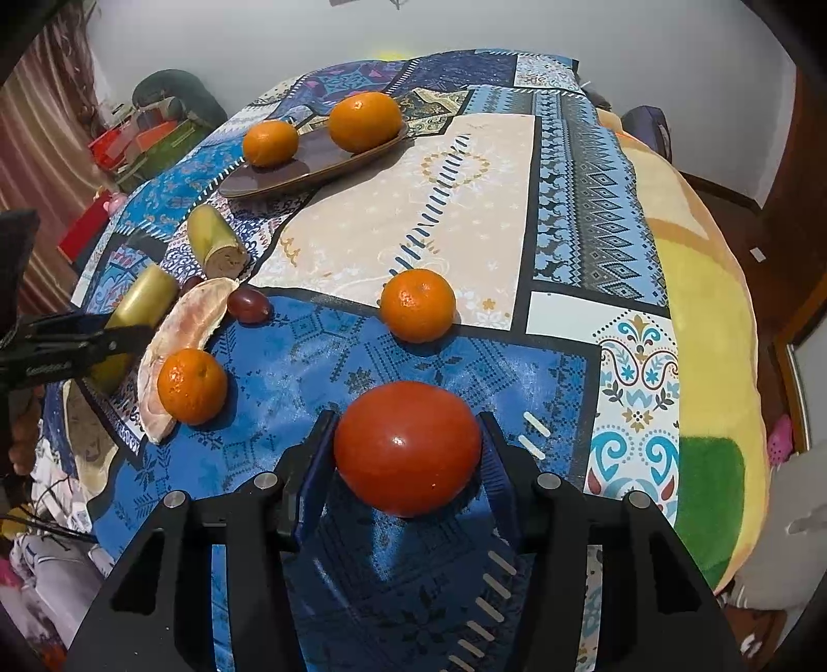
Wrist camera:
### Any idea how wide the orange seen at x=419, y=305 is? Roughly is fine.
approx. 3 cm

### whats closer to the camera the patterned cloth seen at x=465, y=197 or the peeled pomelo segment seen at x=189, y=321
the peeled pomelo segment

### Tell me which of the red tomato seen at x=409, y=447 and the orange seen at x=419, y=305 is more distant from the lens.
the orange

